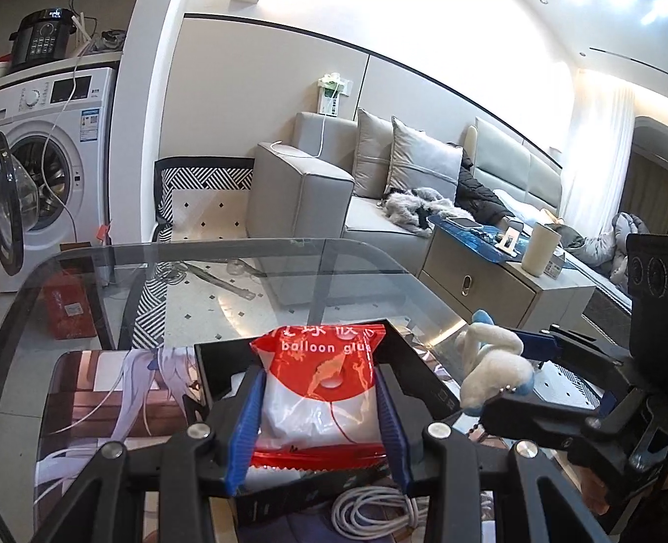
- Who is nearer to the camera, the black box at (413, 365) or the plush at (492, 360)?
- The plush
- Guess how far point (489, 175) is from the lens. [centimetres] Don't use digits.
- Two hundred three centimetres
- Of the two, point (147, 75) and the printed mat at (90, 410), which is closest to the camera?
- The printed mat at (90, 410)
